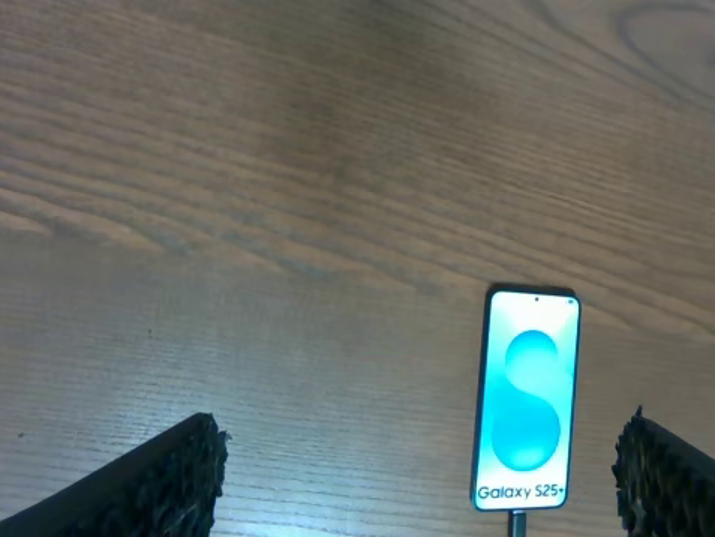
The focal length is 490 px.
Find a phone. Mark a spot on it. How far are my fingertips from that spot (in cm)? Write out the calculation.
Where the fingertips would meet: at (420, 442), depth ≈ 9.5 cm
Phone: at (532, 314), depth ≈ 35.4 cm
Forward = object depth - fingertip depth = 35.4 - 9.5 = 25.9 cm
Right of the fingertips ≈ 7.9 cm
Down from the fingertips ≈ -0.2 cm
Total distance = √(forward² + right² + down²) = √(25.9² + 7.9² + (-0.2)²) = 27.1 cm
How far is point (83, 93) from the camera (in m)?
0.281
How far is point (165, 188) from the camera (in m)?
0.292
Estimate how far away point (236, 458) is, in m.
0.300
